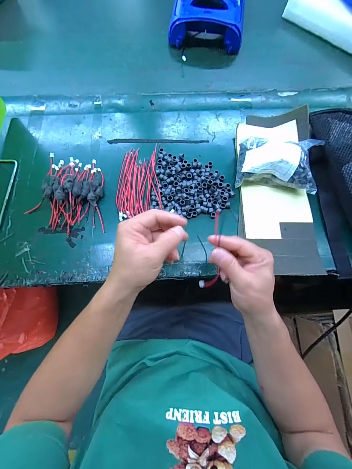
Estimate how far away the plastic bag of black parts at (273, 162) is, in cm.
37.4
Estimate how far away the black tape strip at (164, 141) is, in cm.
42.5
